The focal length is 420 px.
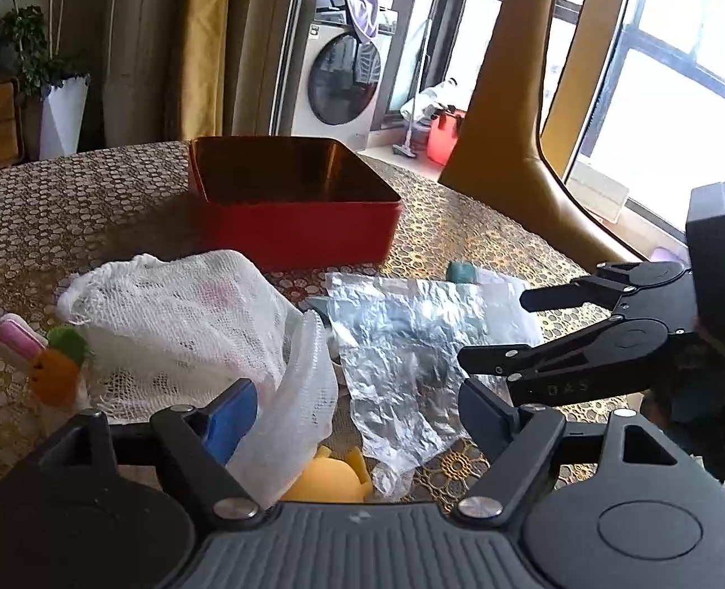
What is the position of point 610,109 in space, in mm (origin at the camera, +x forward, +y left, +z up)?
(1960, -1456, 1075)

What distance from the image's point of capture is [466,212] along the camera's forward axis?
0.56 metres

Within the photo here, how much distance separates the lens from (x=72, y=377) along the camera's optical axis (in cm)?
13.4

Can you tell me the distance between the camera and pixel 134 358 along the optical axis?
0.13m

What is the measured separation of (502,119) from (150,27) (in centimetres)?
130.4

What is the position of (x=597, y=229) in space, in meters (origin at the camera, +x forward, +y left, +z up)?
(0.747, -0.476, 0.129)

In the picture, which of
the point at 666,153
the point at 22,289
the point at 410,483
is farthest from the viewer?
the point at 666,153

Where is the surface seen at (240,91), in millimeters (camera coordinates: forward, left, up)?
(1429, 469, 779)

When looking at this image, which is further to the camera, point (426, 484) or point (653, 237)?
point (653, 237)

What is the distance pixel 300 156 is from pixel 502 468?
47.3 centimetres

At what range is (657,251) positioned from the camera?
202.7 centimetres

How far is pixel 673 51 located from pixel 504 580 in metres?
2.66

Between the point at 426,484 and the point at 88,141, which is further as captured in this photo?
the point at 88,141

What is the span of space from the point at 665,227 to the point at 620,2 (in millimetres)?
1833

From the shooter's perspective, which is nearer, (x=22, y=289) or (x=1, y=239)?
(x=22, y=289)

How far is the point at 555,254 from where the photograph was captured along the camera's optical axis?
1.696ft

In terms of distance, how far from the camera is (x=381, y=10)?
1.70m

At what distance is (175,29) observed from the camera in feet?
3.91

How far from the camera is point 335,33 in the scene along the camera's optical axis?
1553 millimetres

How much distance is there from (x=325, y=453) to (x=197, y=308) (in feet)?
0.32

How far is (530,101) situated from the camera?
0.73 meters

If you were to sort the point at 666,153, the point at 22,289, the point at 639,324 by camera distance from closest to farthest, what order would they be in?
the point at 639,324, the point at 22,289, the point at 666,153

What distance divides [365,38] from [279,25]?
1.616ft
